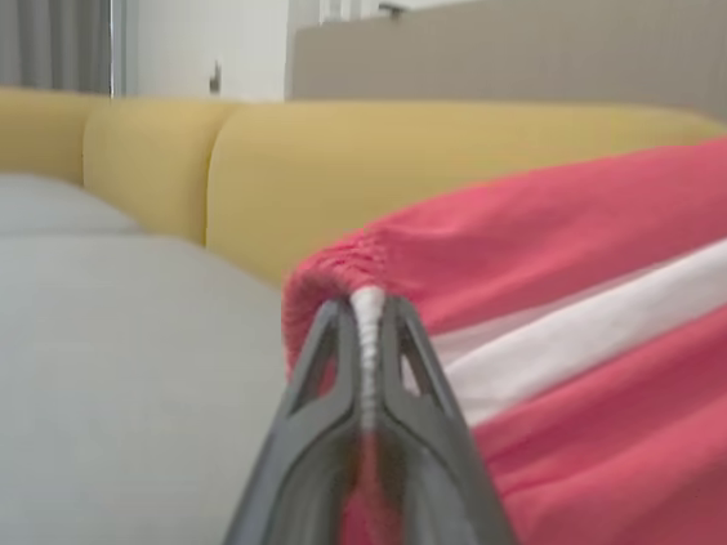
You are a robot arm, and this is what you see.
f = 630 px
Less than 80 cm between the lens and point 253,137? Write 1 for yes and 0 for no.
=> 0
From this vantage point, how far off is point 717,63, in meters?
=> About 0.840 m
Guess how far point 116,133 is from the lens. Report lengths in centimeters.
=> About 202.3 cm
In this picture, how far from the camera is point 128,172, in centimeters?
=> About 192.5 cm
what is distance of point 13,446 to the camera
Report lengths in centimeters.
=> About 50.8 cm
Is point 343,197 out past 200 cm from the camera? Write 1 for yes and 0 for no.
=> 0
